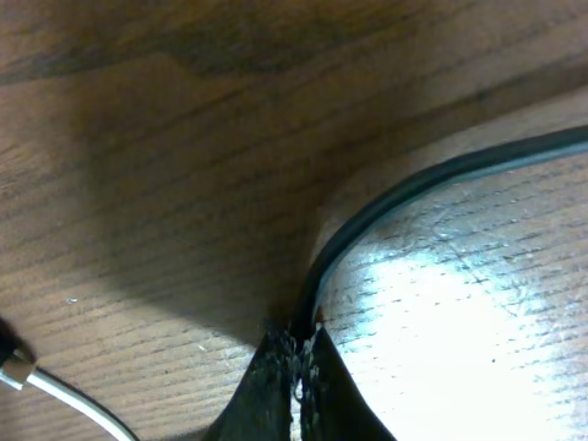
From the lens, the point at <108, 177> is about 8.2 centimetres away.
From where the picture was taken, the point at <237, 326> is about 9.6 centimetres away.
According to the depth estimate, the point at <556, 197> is 7.7 centimetres from the camera.
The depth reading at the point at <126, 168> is 8.1 centimetres.
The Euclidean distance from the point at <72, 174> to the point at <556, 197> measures 9.8 centimetres.
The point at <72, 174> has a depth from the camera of 8.2 centimetres.
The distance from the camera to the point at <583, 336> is 9.0 centimetres.
